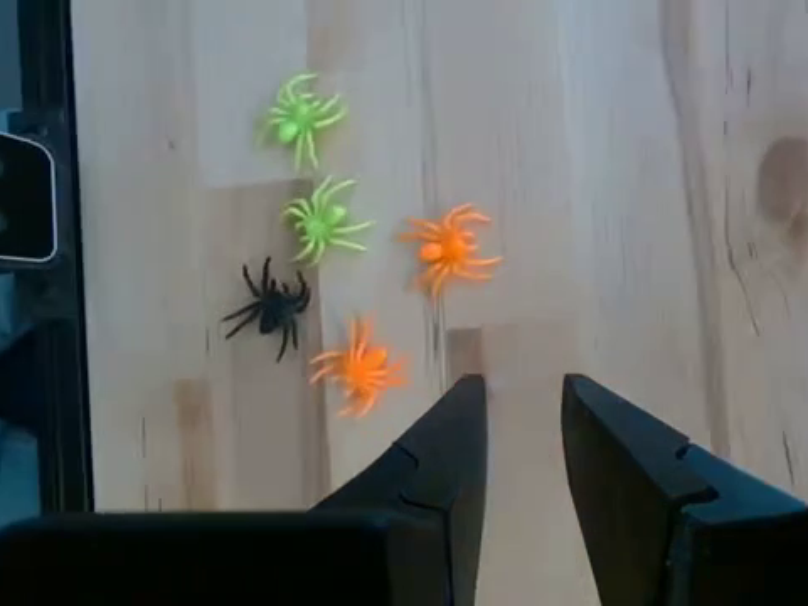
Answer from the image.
Measured from the camera, the tiny black plastic spider near (275, 308) is 19.1 cm away.
Taken left-right from the claw, the tiny black plastic spider near (275, 308) is located 8.1 cm to the left.
